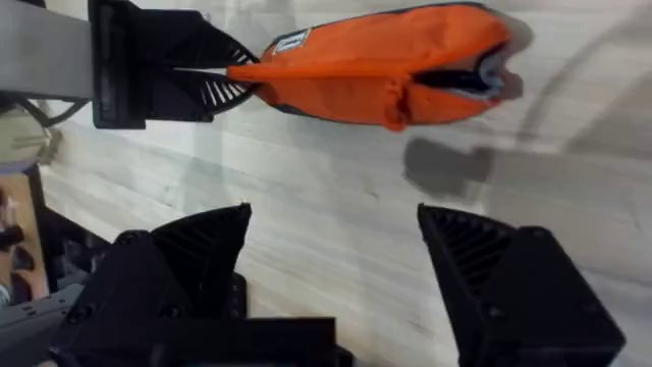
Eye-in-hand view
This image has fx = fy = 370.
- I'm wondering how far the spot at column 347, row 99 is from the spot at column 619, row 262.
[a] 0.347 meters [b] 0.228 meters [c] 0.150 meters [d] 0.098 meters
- [b] 0.228 meters
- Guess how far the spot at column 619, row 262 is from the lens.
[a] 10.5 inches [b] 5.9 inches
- [a] 10.5 inches
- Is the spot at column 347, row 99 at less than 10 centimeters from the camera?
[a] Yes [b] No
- [b] No
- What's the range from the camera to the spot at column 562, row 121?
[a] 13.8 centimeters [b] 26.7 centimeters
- [b] 26.7 centimeters
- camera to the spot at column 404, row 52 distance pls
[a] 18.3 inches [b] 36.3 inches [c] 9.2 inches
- [c] 9.2 inches
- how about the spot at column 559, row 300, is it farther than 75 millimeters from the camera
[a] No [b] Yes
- [b] Yes
